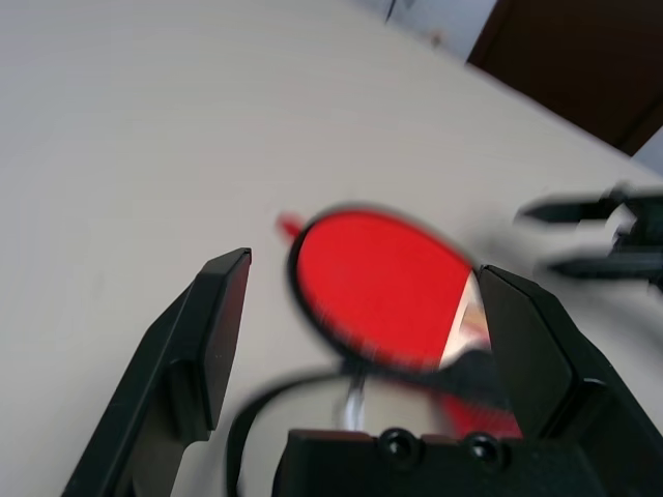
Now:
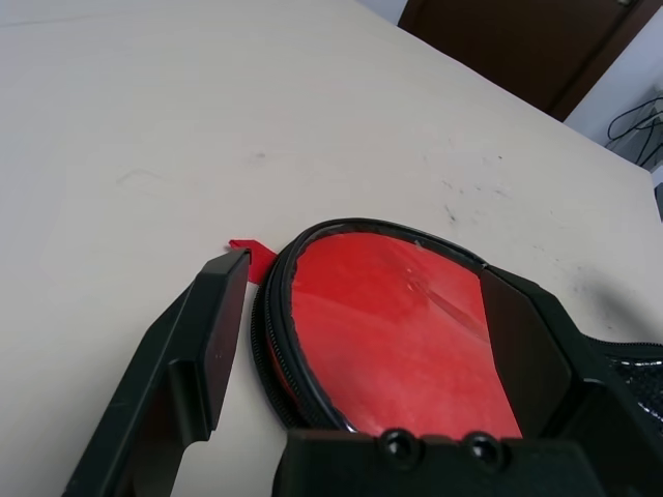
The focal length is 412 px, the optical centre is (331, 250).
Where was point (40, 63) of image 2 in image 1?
[183, 101]
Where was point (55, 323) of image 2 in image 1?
[190, 245]
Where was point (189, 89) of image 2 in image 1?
[269, 115]
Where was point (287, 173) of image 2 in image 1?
[327, 173]
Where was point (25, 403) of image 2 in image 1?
[177, 277]
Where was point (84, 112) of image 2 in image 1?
[205, 132]
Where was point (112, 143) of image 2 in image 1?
[220, 151]
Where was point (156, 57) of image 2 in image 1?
[250, 92]
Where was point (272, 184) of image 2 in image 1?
[316, 181]
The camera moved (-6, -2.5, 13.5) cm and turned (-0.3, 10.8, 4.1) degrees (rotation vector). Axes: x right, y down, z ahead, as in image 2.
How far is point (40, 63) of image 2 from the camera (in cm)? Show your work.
In image 1: (183, 101)
Lens distortion: small
Corrected for the turn = (183, 101) rotated by (0.3, -10.8, -4.1) degrees = (75, 99)
Parallax in y = 99 - 63 = 36 px
Pixels from centre = 99 - 250 = -151 px
Depth = (focal length * move down - pixels from centre * move ahead) / parallax = (412 * (-2.5) - (-151) * 13.5) / 36 = (-1030 - (-2038.5)) / 36 = 1008.5 / 36 = 28.0 cm
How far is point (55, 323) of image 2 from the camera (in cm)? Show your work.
In image 1: (190, 245)
Lens distortion: small
Corrected for the turn = (190, 245) rotated by (0.3, -10.8, -4.1) degrees = (96, 256)
Parallax in y = 256 - 323 = -67 px
Pixels from centre = 256 - 250 = 6 px
Depth = (focal length * move down - pixels from centre * move ahead) / parallax = (412 * (-2.5) - 6 * 13.5) / (-67) = (-1030 - 81) / (-67) = -1111 / (-67) = 16.6 cm
